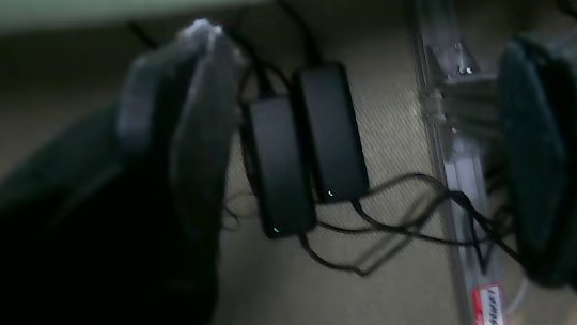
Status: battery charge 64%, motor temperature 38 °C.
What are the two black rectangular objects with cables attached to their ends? Power adapters.
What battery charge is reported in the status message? 64%.
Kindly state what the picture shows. The picture shows a dim view between two dark gripper fingers of a pair of black power adapters and their cables on a greyish surface.
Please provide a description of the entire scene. Two black rectangular power adapters lie side by side on a greyish-beige surface, with thin black cables running from them. A clear, rail-like piece with a red and white marking stands to the right. Dark, blurred gripper parts occupy the left and right edges of the view.
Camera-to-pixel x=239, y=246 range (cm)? 94.7cm
